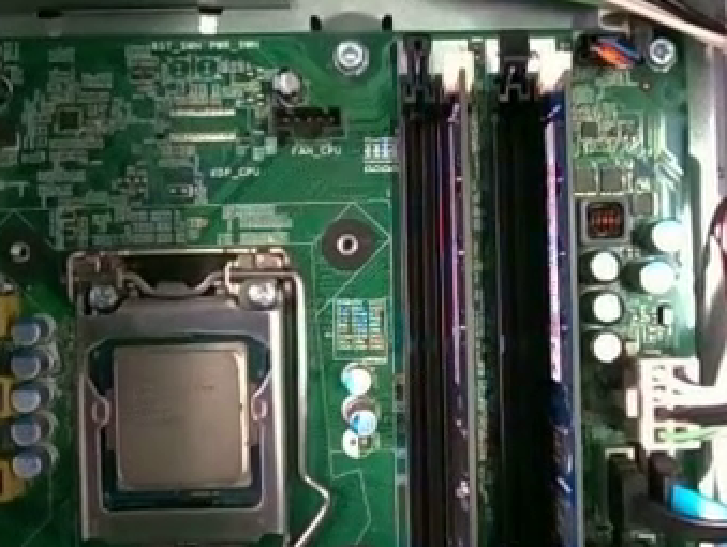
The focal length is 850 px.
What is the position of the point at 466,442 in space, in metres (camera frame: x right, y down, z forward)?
(0.023, 0.038, 0.189)

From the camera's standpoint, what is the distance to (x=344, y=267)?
198mm

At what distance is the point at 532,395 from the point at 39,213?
12.1cm

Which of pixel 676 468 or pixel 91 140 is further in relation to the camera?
pixel 91 140

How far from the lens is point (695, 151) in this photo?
203 mm

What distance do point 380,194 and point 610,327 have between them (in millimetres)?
60

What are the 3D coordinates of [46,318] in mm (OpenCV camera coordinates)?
(-72, 10, 200)

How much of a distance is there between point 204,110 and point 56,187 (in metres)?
0.038

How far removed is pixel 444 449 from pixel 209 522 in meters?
0.055

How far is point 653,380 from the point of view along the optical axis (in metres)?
0.172

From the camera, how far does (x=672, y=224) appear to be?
188 mm

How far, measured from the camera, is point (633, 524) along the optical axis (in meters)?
0.171

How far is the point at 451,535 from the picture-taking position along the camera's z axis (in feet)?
0.632

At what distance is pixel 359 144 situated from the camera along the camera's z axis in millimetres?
199

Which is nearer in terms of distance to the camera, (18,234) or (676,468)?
(676,468)

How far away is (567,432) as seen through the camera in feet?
0.564

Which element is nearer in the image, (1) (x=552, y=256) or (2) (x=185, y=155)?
(1) (x=552, y=256)
